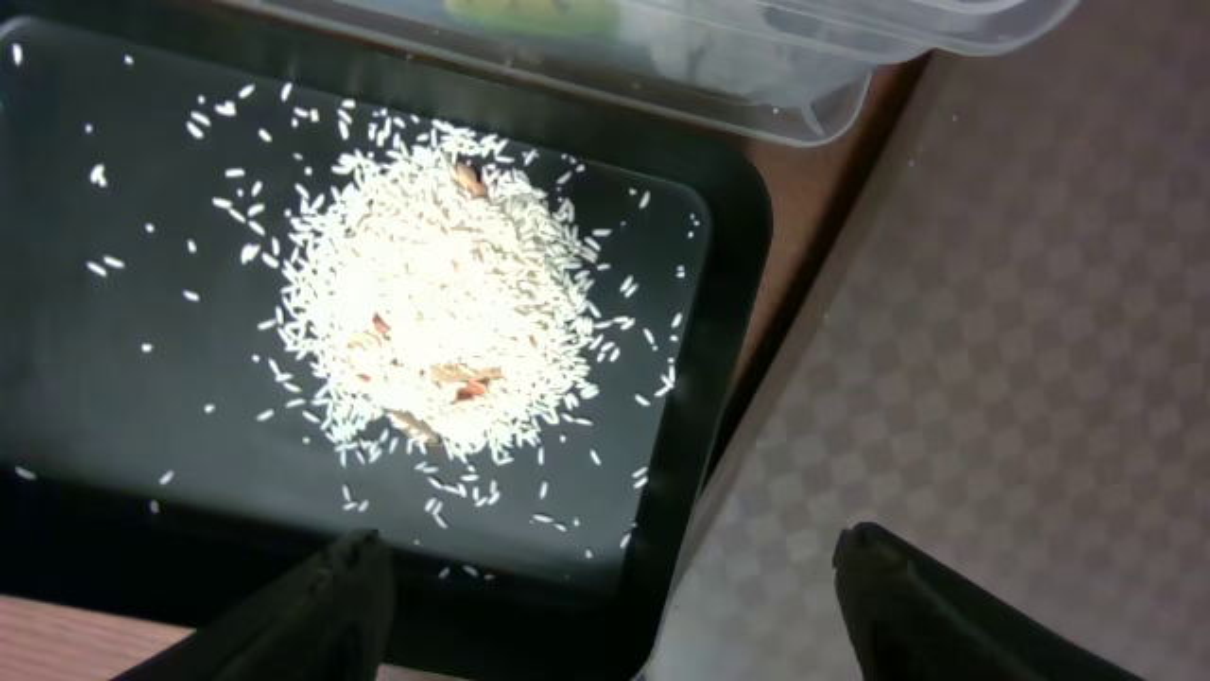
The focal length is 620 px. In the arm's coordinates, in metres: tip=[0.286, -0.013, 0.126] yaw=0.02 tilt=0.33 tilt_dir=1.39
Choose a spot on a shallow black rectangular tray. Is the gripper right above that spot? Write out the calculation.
Shallow black rectangular tray: at (103, 557)
Spot straight below the gripper: (583, 384)
Gap right in the picture ≈ -0.169 m
Gap up in the picture ≈ -0.060 m
Picture right, in the arm's axes = (cos(yaw), sin(yaw)) = (cos(0.02), sin(0.02)) = (1.000, 0.020)
Picture up, in the arm's axes = (-sin(yaw), cos(yaw)) = (-0.020, 1.000)
Move = gap right × picture right + gap up × picture up = -0.169 × (1.000, 0.020) + (-0.060) × (-0.020, 1.000) = (-0.168, -0.063) m
Target = tip + move = (0.286, -0.013) + (-0.168, -0.063) = (0.118, -0.076) m
Distance to move = √((-0.168)² + (-0.063)²) = 0.179 m
Lined up (within 0.02 m)? 0.179 ≥ 0.02, so no
